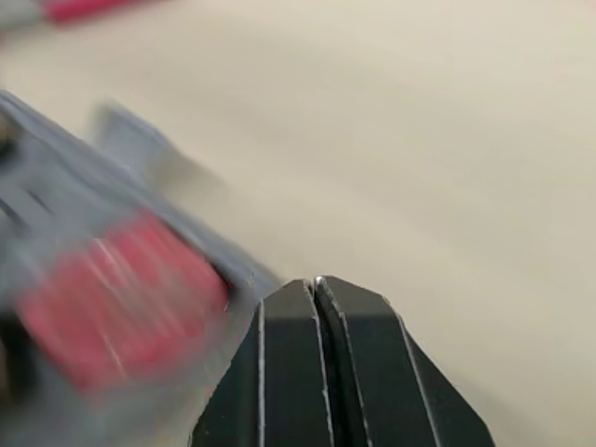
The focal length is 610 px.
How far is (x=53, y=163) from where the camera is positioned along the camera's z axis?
250mm

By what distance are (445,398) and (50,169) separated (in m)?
0.220

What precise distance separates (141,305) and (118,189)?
6.5 cm

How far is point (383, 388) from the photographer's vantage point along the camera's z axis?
6.5cm

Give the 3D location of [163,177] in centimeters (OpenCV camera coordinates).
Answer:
(-5.8, -2.0, 26.0)

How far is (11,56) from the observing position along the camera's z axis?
355 millimetres

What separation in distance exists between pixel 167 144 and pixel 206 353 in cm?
12.9

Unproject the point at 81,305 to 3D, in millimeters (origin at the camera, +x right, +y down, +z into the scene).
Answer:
(-68, 26, 183)

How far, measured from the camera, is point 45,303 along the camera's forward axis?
18.4cm

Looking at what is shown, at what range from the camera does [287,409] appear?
62 millimetres

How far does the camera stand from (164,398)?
16.8 cm

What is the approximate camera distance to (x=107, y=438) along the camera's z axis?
161 mm

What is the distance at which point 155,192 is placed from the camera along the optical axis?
9.07 inches

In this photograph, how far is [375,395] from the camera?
64 mm

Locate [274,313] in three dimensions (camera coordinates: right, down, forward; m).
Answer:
(-0.003, 0.012, 0.078)
